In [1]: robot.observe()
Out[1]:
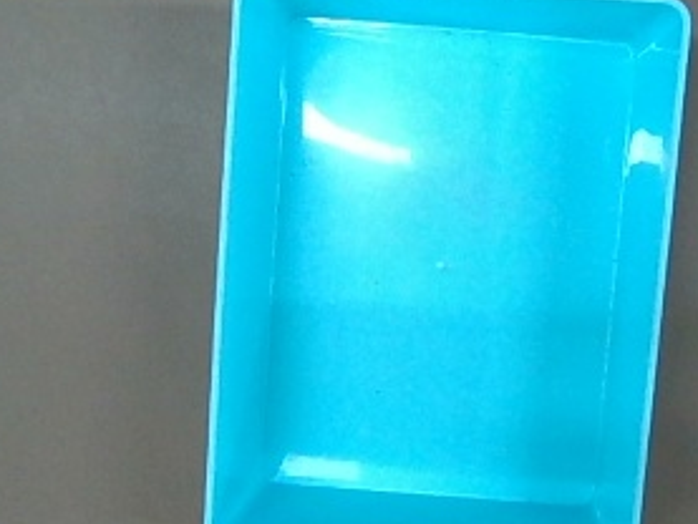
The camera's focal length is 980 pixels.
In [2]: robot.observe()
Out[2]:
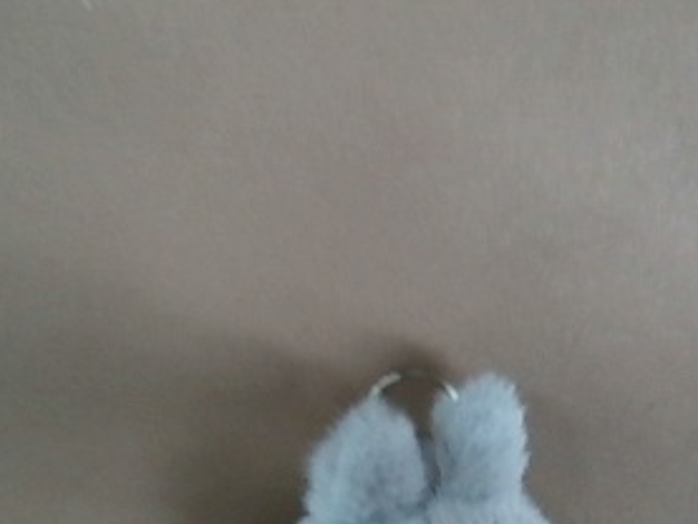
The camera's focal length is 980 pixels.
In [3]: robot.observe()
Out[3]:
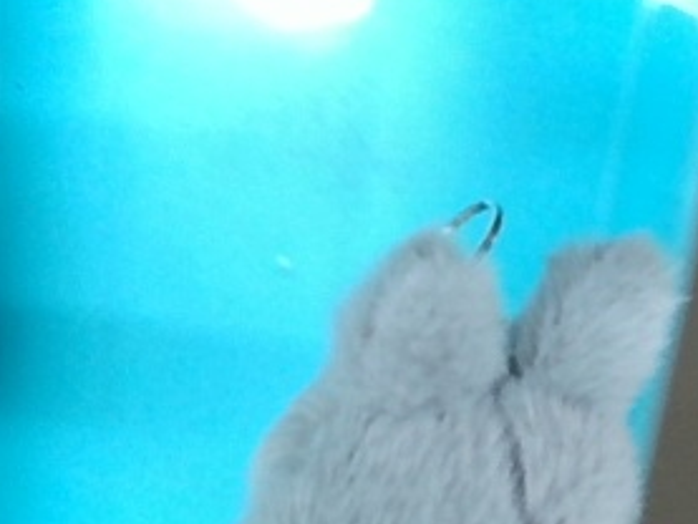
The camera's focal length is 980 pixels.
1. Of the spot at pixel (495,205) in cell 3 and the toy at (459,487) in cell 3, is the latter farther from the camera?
No
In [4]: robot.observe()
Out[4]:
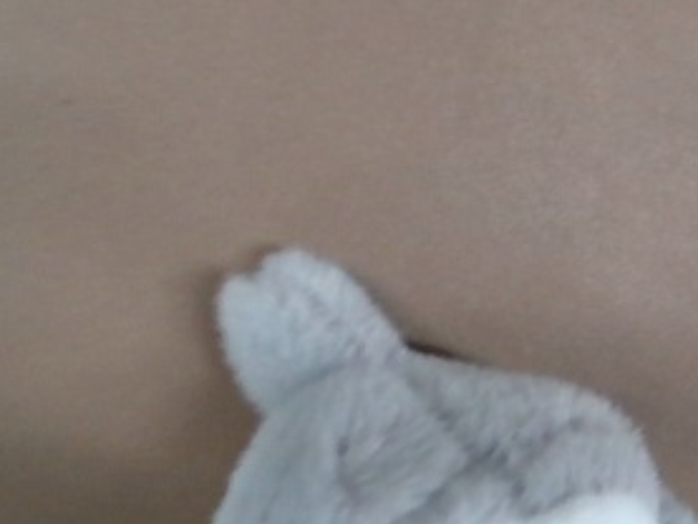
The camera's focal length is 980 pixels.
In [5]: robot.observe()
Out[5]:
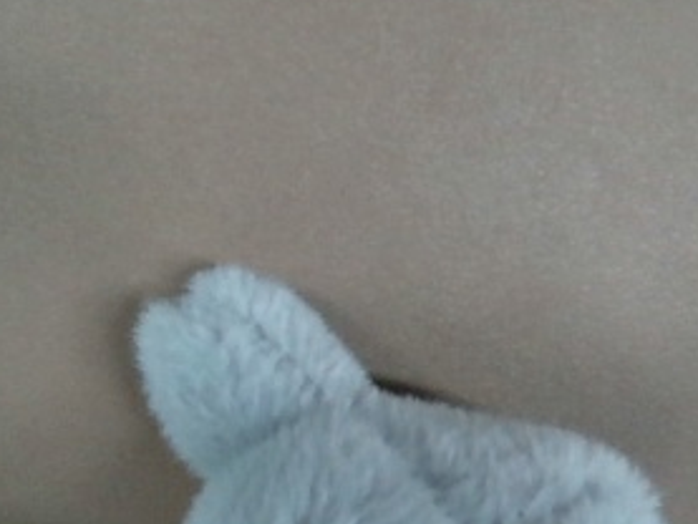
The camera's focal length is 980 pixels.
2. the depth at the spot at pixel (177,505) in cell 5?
17.0 centimeters
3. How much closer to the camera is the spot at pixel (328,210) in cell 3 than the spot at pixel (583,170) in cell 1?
25.8 centimeters
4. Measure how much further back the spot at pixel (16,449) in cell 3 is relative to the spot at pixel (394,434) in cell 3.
27.6 centimeters
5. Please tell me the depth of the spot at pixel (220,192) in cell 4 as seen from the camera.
20.1 centimeters
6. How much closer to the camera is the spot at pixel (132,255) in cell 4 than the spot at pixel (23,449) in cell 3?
19.7 centimeters
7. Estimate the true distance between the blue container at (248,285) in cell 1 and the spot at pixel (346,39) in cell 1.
16.8 centimeters
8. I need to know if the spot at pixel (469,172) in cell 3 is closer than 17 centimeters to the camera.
No
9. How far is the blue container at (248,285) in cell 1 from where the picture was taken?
58.9 centimeters
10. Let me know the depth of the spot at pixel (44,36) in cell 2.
21.3 centimeters
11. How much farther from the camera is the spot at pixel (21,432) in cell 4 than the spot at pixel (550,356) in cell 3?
7.5 centimeters
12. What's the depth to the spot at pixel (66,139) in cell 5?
16.2 centimeters
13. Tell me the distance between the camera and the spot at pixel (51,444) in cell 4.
20.3 centimeters
